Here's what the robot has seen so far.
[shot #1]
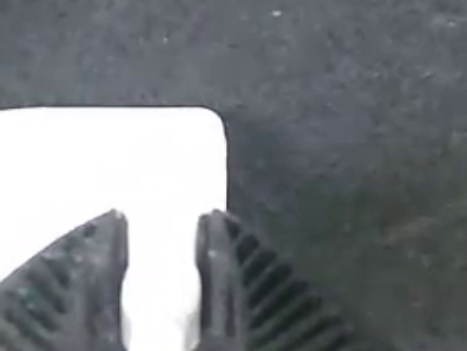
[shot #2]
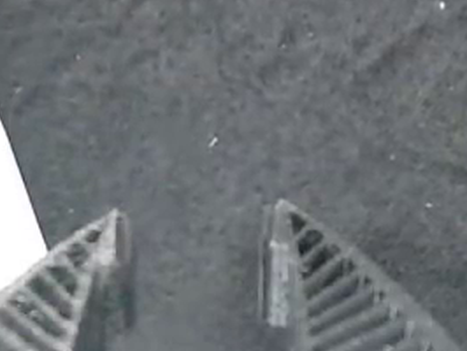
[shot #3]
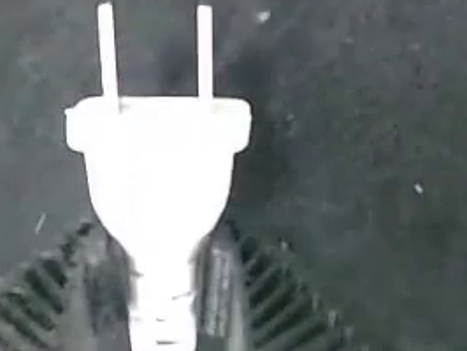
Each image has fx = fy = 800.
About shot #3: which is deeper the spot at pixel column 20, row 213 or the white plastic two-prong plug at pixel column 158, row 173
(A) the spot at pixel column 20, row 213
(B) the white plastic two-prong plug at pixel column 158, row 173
(A) the spot at pixel column 20, row 213
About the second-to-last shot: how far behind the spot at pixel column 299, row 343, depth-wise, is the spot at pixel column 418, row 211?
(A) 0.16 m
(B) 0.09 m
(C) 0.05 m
(C) 0.05 m
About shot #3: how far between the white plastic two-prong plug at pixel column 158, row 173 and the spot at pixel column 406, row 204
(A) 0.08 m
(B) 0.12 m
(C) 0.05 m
(C) 0.05 m
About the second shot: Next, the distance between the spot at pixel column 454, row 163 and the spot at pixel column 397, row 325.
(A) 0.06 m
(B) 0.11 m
(A) 0.06 m
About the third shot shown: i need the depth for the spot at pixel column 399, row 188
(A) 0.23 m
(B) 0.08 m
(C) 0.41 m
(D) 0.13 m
(D) 0.13 m
